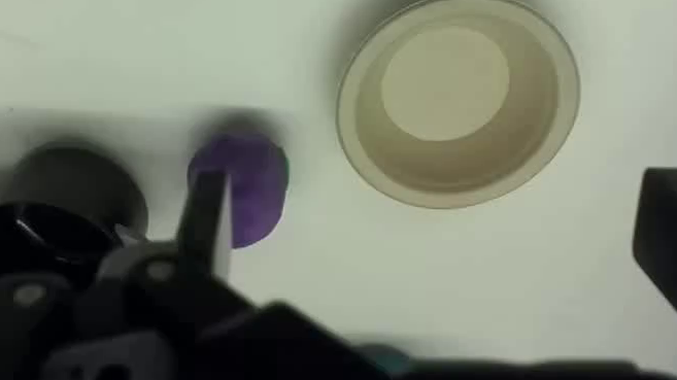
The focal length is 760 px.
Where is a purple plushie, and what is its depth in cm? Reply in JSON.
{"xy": [242, 154], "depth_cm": 49.6}
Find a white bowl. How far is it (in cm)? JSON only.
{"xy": [458, 103], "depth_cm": 52.7}
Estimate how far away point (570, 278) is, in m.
0.605
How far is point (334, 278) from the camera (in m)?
0.601
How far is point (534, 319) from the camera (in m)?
0.625
